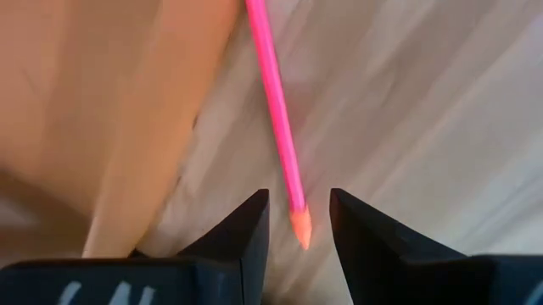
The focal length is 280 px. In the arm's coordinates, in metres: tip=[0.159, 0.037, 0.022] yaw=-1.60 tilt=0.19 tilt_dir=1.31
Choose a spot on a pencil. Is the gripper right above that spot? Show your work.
Pencil: pixel (278, 127)
Spot straight below the gripper: (311, 167)
Offset right in the picture ≈ -0.016 m
Offset up in the picture ≈ 0.022 m
Picture right, in the arm's axes = (cos(yaw), sin(yaw)) = (cos(-1.60), sin(-1.60)) = (-0.029, -1.000)
Picture up, in the arm's axes = (-sin(yaw), cos(yaw)) = (1.000, -0.029)
Move = offset right × picture right + offset up × picture up = -0.016 × (-0.029, -1.000) + 0.022 × (1.000, -0.029) = (0.022, 0.015) m
New position = tip + move = (0.159, 0.037) + (0.022, 0.015) = (0.181, 0.052) m
Distance to move = √(0.022² + 0.015²) = 0.027 m
Lined up (within 0.02 m)? 0.027 ≥ 0.02, so no
